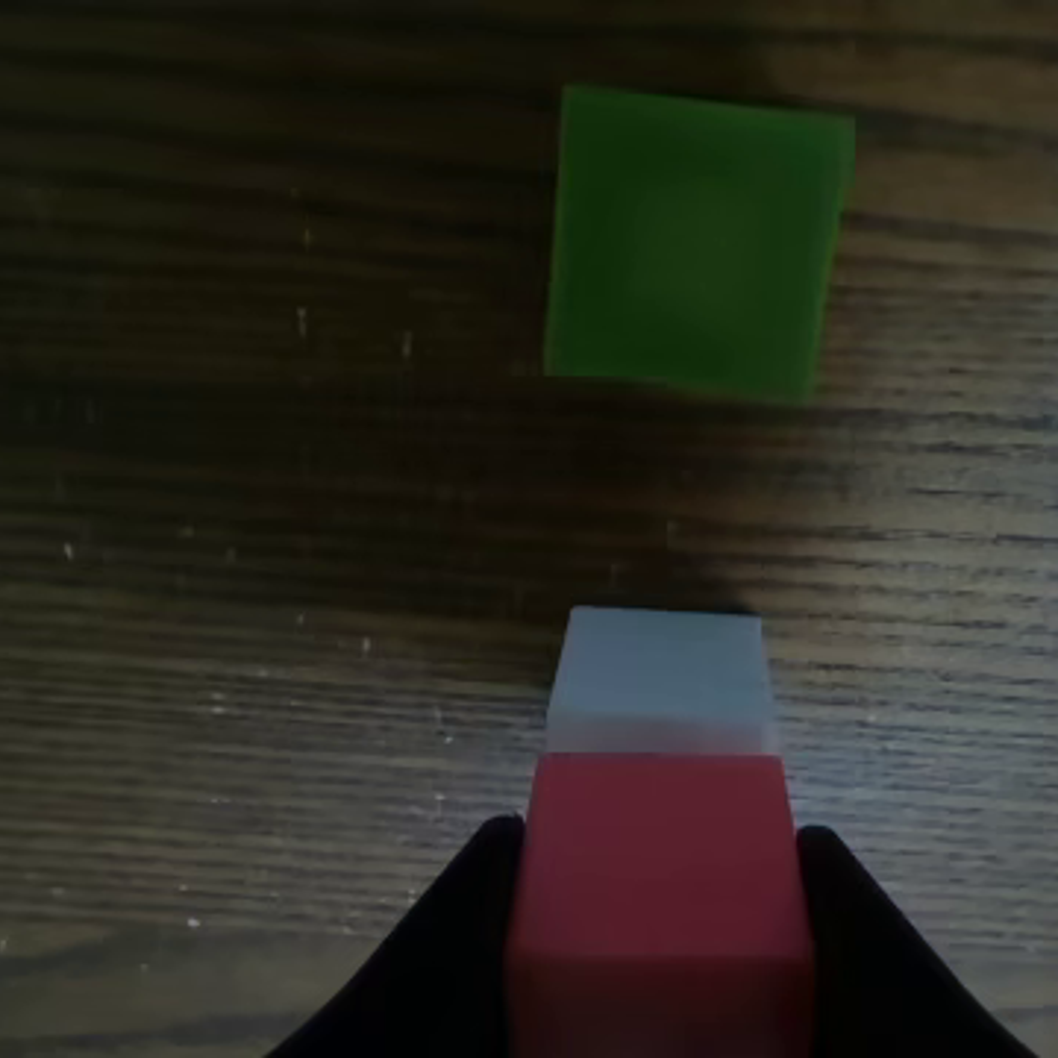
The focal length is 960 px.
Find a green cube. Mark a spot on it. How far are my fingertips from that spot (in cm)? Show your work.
Where the fingertips would meet: pixel (648, 884), depth ≈ 9.6 cm
Green cube: pixel (697, 236), depth ≈ 8.7 cm
Forward = object depth - fingertip depth = 8.7 - 9.6 = -0.9 cm
Right of the fingertips ≈ 0.4 cm
Down from the fingertips ≈ -6.3 cm
Distance = sqrt(forward^2 + right^2 + down^2) = sqrt((-0.9)^2 + 0.4^2 + (-6.3)^2) = 6.4 cm
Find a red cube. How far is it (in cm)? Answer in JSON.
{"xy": [659, 912], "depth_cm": 8.1}
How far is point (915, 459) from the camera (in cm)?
12.0
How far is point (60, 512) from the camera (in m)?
0.13
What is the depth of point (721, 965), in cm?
7.7
